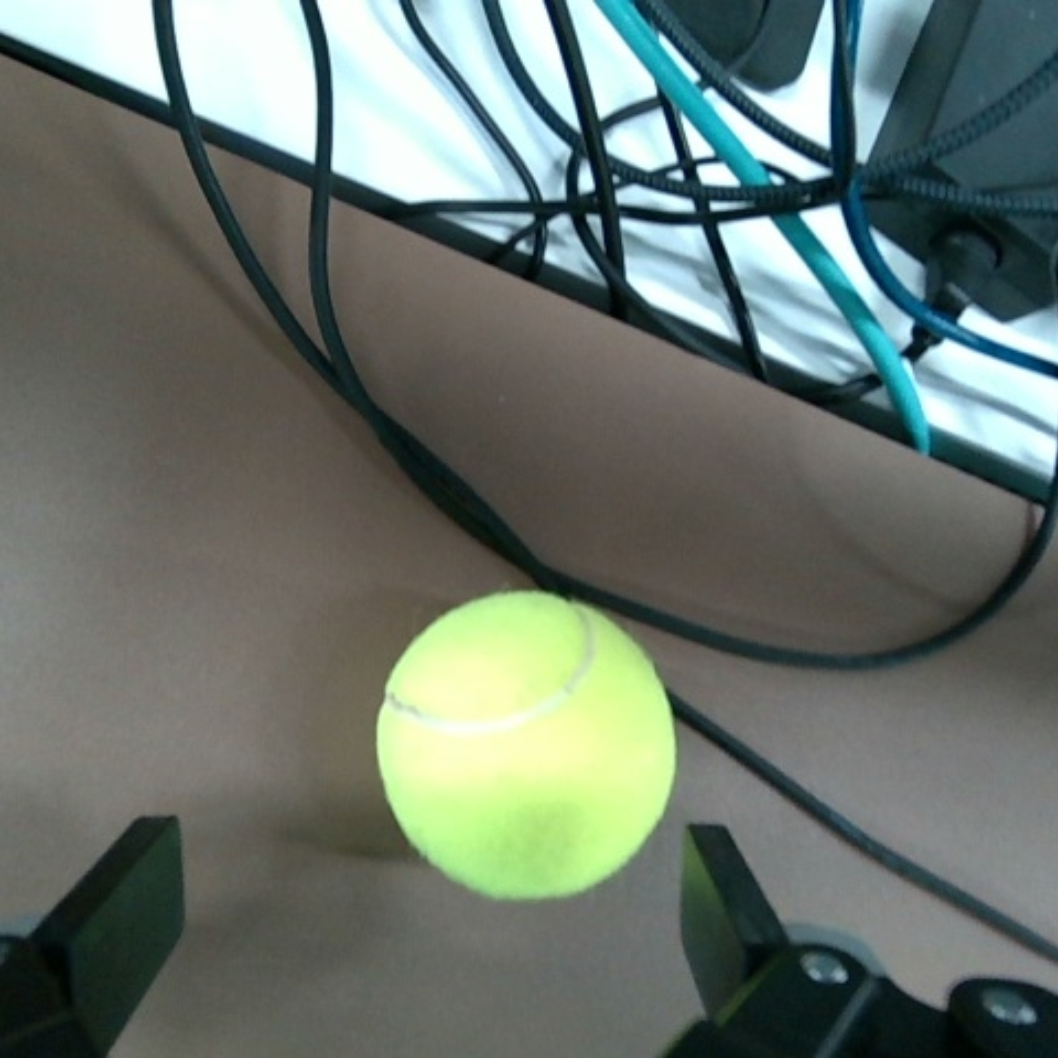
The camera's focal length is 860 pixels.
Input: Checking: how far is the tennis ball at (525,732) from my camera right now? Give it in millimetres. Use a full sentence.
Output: The z-distance from the camera to the tennis ball at (525,732) is 159 millimetres.
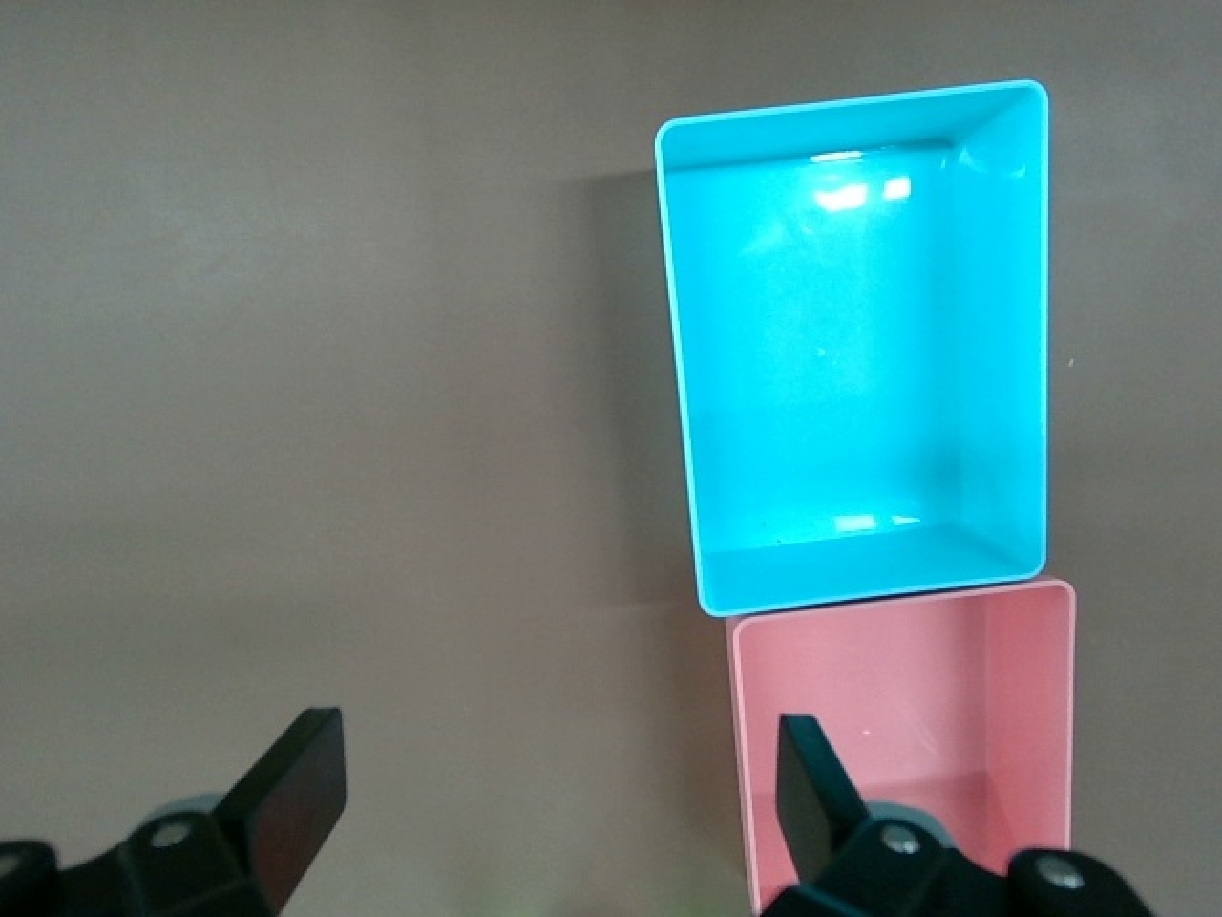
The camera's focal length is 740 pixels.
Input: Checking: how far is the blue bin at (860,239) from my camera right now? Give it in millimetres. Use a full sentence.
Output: The z-distance from the camera to the blue bin at (860,239) is 553 millimetres.
